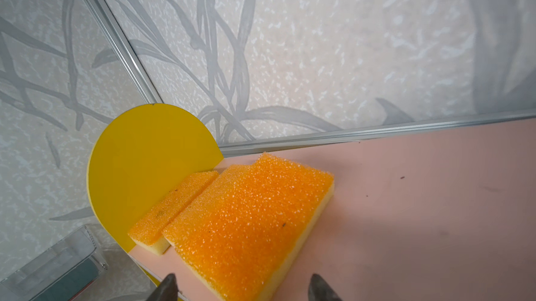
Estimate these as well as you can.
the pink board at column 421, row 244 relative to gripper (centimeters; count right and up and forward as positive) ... [+10.0, +0.2, +1.8]
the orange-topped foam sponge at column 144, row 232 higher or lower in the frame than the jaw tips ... higher
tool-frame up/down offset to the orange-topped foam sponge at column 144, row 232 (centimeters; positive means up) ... -7.9
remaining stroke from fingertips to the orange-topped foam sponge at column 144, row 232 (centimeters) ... 11.5
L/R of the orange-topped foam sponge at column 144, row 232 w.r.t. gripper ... left
